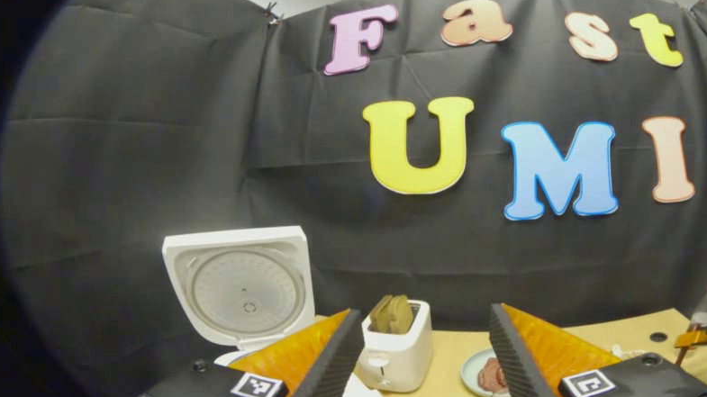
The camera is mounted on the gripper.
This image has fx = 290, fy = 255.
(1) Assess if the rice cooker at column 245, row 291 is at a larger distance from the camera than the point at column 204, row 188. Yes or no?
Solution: No
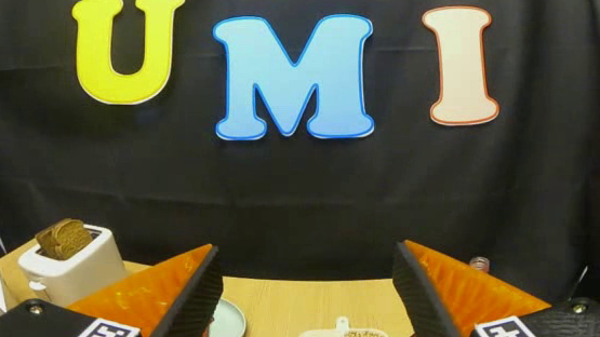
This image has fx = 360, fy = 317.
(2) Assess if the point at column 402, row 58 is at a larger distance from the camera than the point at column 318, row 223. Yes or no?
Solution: No
